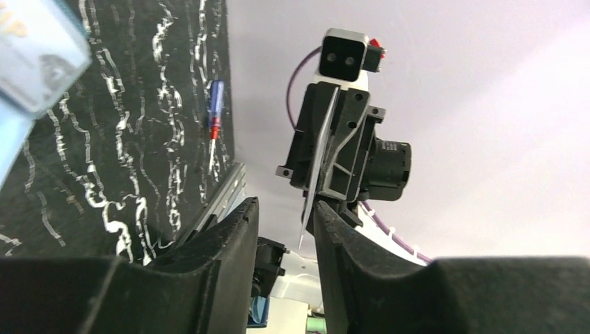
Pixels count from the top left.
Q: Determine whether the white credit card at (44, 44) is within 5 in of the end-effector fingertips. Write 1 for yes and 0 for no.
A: 0
